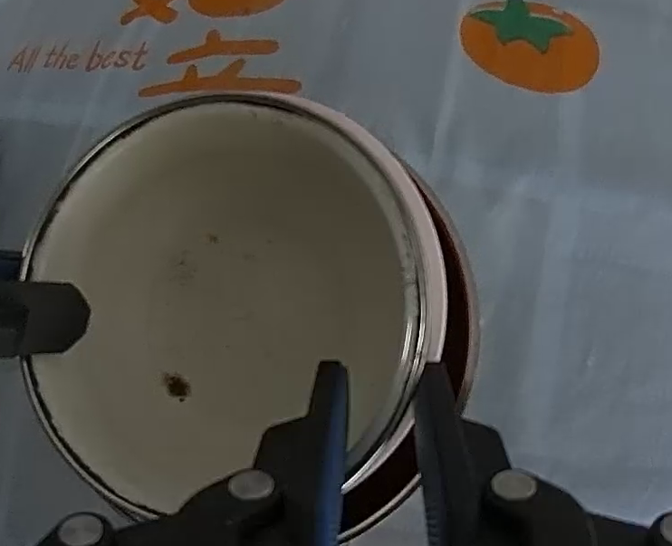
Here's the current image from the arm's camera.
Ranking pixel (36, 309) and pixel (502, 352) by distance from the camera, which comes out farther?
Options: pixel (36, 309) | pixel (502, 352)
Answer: pixel (502, 352)
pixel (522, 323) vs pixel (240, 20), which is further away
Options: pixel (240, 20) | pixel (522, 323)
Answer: pixel (240, 20)
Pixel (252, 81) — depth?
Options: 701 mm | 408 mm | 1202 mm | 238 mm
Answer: 238 mm
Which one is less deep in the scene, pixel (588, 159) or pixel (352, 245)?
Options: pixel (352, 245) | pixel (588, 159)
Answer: pixel (352, 245)
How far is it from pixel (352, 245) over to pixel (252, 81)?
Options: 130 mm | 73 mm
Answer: 130 mm
